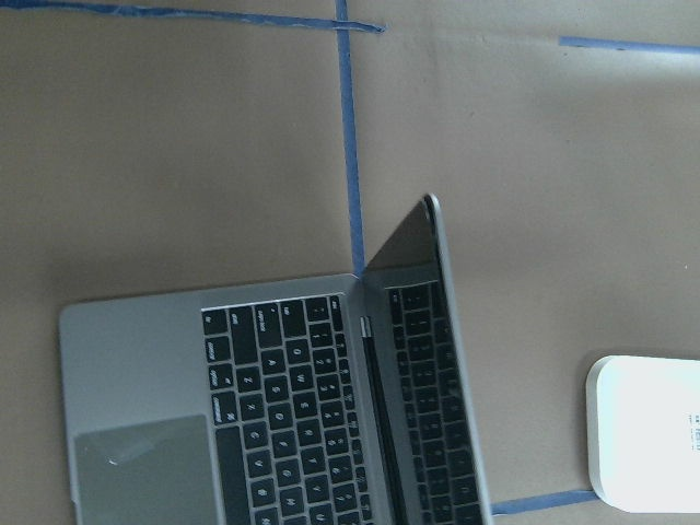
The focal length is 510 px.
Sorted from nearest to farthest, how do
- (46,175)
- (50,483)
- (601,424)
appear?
(50,483) < (46,175) < (601,424)

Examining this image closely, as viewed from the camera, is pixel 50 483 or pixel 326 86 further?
pixel 326 86

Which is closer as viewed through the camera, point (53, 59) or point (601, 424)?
point (53, 59)

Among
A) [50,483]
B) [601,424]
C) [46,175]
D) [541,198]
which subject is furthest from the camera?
[541,198]

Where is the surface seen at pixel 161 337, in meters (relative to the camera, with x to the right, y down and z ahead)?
(-0.134, 0.051, 0.359)

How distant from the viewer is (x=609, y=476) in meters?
0.40

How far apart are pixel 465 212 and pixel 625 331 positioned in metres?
0.17

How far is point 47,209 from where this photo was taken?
36.4 cm

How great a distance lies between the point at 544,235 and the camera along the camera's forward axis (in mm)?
435

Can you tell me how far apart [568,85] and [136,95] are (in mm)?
374

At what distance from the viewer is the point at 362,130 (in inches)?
16.57

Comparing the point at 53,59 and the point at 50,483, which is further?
the point at 53,59

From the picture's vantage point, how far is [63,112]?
0.38 metres

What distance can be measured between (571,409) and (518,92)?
27.7 cm

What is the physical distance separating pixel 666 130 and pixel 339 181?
32.0cm

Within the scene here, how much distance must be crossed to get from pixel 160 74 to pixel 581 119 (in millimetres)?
365

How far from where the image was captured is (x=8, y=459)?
0.33 m

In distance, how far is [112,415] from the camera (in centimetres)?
34.5

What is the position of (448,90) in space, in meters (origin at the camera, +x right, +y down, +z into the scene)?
(0.086, -0.152, 0.442)

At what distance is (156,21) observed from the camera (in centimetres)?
40.4

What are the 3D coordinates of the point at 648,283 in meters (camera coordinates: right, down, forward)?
(0.261, 0.016, 0.446)

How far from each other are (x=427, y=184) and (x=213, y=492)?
0.929ft

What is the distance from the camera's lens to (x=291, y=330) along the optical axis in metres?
0.38
